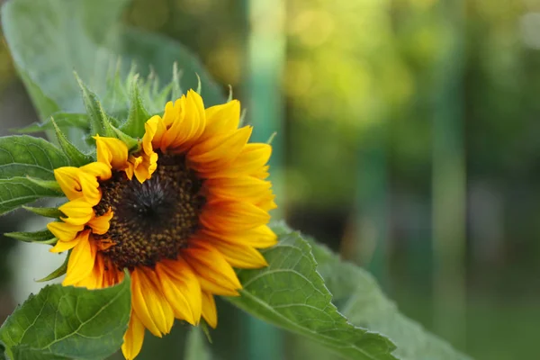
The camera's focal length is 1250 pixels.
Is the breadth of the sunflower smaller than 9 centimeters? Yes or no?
No
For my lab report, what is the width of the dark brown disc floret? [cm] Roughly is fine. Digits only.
5
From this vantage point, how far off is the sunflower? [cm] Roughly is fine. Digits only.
59
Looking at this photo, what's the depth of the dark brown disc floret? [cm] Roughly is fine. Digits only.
58
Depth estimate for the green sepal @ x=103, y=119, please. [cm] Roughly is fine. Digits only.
51
